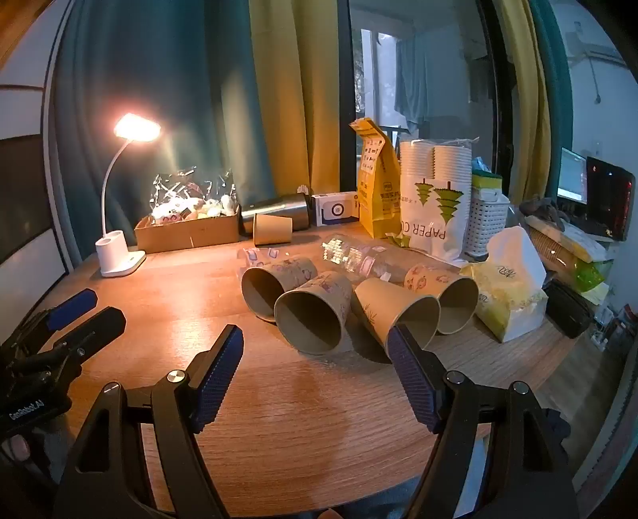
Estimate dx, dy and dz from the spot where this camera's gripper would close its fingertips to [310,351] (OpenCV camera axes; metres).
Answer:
(-0.007, 0.058, 0.121)

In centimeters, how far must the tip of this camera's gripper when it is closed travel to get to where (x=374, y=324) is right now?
11.7

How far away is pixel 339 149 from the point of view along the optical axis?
0.574 metres

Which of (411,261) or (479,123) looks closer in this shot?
(411,261)

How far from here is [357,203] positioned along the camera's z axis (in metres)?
0.629

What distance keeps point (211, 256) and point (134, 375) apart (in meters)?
0.311

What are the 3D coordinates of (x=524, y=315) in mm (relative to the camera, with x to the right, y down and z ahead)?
(249, 64, 210)

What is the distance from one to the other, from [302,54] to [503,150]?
100.2cm

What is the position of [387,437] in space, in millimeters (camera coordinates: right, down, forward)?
(58, 142, 157)

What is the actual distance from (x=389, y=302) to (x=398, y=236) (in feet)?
1.034

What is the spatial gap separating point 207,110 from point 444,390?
699 mm

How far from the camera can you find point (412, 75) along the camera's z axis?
1.156m

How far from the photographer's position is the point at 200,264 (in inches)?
17.55

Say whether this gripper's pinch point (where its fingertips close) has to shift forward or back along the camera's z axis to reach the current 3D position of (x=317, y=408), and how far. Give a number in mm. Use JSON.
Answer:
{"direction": "forward", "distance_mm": 59}

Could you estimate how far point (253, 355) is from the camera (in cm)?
24.7

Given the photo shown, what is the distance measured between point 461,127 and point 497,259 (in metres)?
1.278

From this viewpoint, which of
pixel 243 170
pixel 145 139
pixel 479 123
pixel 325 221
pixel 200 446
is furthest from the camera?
pixel 479 123

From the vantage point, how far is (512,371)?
185 mm

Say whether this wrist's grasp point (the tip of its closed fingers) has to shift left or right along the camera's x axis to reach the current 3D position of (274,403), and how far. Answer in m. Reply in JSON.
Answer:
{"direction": "left", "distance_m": 0.038}

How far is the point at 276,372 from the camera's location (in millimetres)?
227

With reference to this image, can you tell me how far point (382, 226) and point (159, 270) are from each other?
0.477 m

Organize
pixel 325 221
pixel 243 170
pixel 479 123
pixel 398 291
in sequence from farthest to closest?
pixel 479 123 > pixel 325 221 > pixel 243 170 > pixel 398 291

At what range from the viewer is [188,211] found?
0.497 metres

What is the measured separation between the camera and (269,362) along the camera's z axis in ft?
0.784

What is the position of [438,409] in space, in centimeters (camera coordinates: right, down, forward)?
(3.9, 4.7, 6.1)

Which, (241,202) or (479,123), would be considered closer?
(241,202)

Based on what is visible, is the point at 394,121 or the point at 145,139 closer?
the point at 145,139
